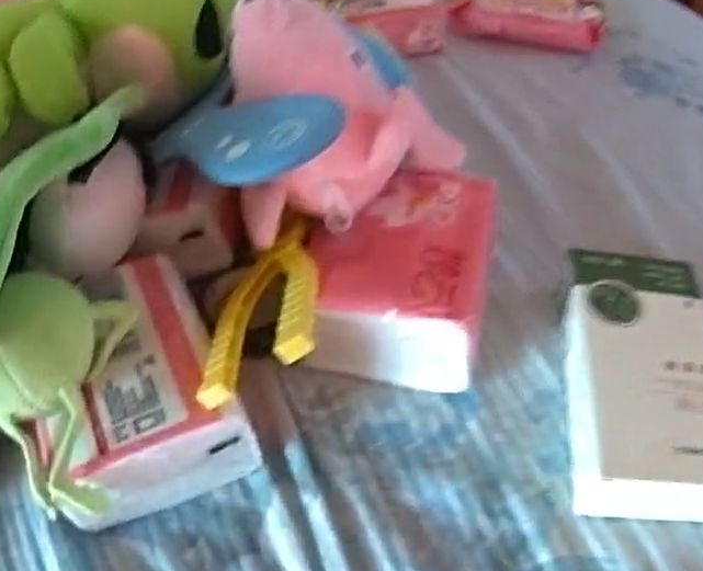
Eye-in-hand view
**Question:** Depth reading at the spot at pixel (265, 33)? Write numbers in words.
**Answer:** two hundred eighty-six millimetres

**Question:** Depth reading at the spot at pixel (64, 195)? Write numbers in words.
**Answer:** two hundred ninety-one millimetres

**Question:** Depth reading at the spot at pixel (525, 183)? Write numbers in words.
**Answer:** four hundred fifty-seven millimetres

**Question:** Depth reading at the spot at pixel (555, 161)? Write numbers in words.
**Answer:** four hundred seventy-five millimetres

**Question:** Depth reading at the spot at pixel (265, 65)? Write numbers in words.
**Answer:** two hundred eighty-six millimetres

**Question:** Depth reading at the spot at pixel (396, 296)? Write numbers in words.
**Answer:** three hundred twenty-one millimetres

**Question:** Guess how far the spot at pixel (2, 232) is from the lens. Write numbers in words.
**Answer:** two hundred thirty-seven millimetres

